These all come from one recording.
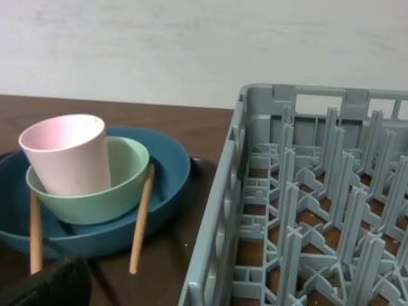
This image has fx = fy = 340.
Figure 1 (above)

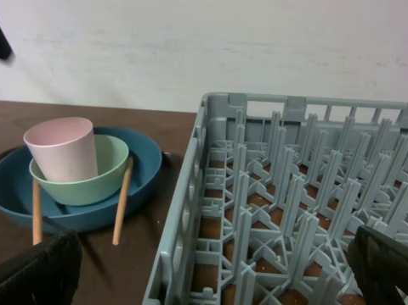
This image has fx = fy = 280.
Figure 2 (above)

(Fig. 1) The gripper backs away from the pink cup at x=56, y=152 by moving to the right.
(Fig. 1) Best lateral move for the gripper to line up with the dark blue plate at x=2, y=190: left.
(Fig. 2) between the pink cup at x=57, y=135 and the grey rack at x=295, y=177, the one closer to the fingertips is the grey rack.
